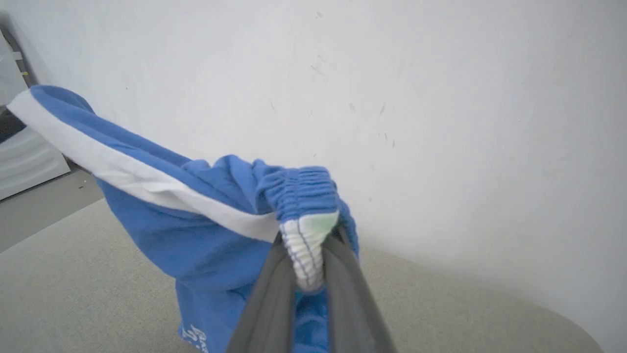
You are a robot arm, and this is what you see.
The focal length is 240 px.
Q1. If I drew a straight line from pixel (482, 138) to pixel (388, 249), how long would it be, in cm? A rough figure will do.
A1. roughly 34 cm

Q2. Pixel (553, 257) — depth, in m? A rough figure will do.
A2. It's 0.45 m away.

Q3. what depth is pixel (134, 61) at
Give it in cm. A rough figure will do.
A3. Around 73 cm.

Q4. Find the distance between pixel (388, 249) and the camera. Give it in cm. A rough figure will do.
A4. Maybe 61 cm.

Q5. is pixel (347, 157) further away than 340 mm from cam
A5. yes

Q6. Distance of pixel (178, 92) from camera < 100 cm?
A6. yes

